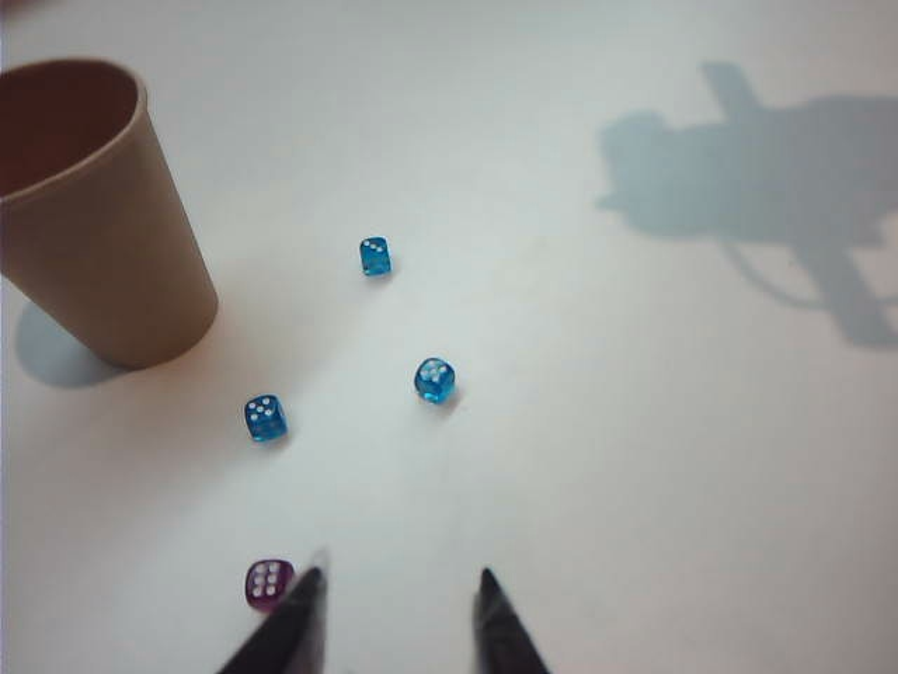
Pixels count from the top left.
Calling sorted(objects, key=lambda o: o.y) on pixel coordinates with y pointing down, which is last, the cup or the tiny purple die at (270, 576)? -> the tiny purple die
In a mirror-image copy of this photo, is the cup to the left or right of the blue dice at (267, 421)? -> right
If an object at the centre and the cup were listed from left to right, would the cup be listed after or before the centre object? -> before
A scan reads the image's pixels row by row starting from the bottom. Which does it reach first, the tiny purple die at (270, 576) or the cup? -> the tiny purple die
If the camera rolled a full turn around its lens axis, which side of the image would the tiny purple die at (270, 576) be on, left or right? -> left
